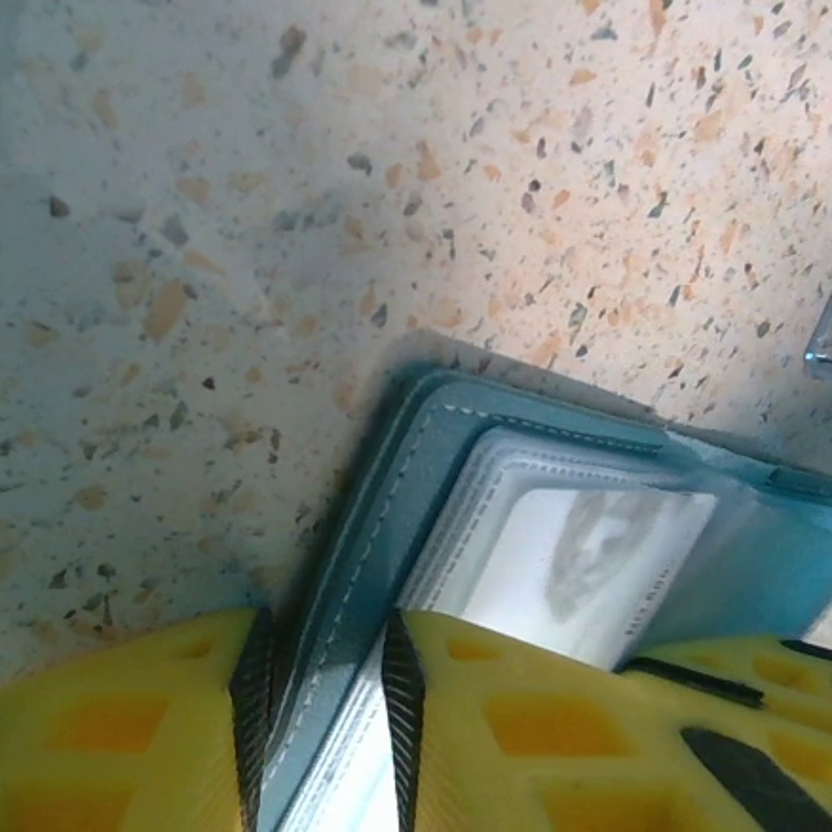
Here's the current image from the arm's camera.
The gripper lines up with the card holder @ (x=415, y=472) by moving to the right.
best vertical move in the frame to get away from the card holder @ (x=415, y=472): down
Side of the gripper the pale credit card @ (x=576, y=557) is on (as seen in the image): right
